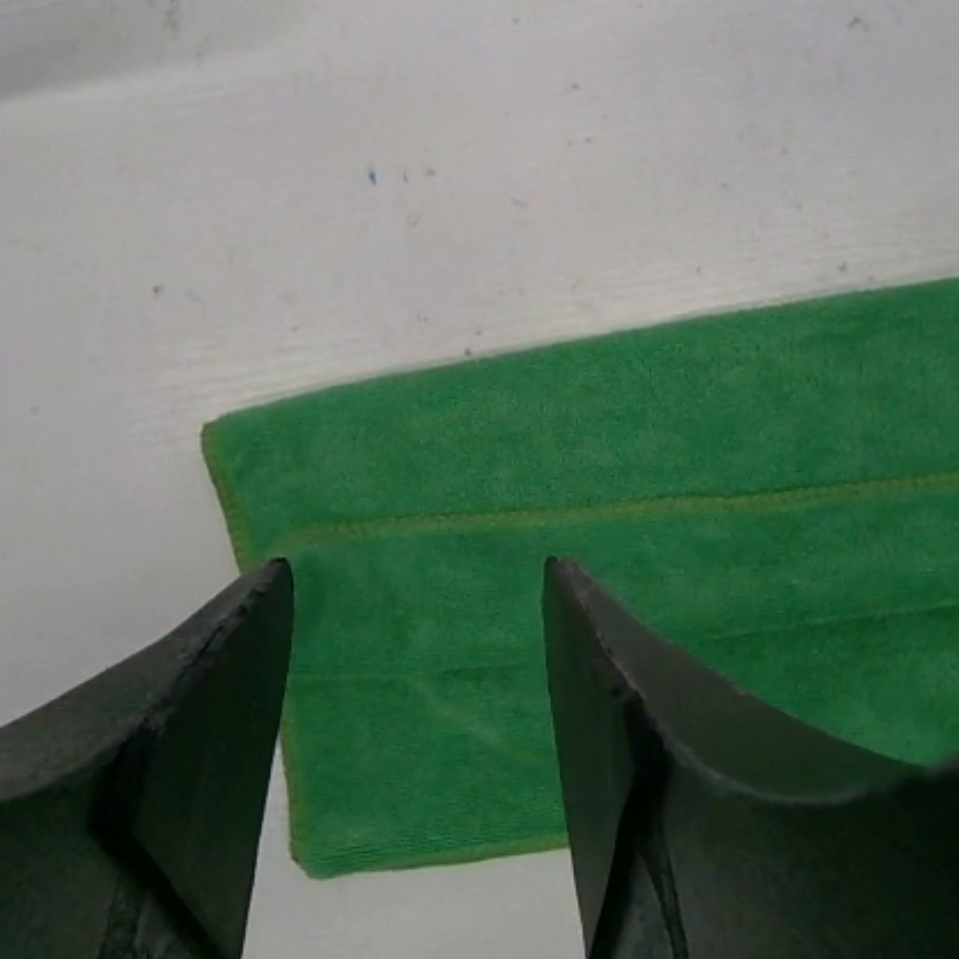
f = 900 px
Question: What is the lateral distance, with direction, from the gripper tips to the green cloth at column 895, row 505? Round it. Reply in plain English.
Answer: Around 14cm right.

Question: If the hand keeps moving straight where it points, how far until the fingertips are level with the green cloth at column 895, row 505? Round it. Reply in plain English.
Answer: Still 8cm.

